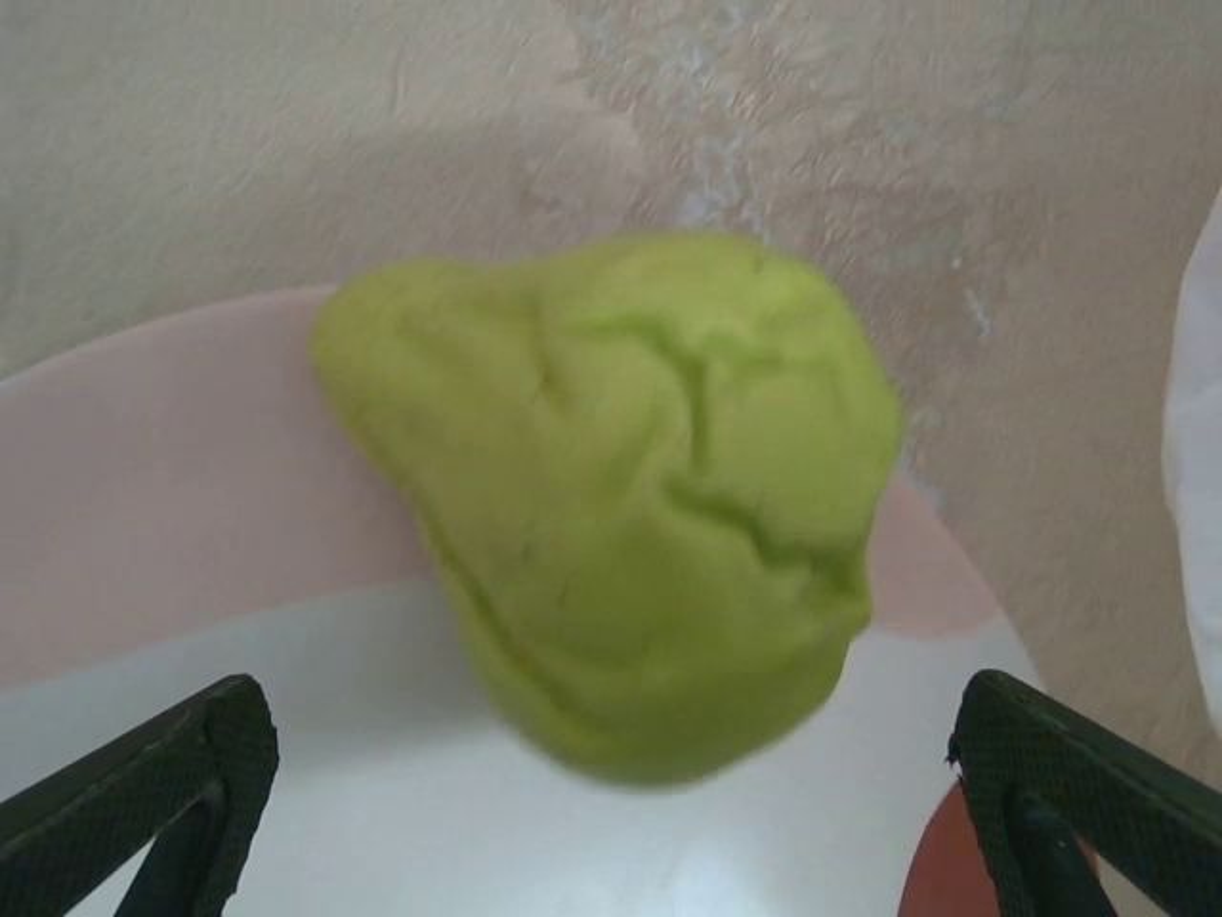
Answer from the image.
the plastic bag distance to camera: 167 millimetres
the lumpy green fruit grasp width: 59 millimetres
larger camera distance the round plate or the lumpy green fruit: the round plate
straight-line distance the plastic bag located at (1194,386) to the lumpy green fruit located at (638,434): 161 millimetres
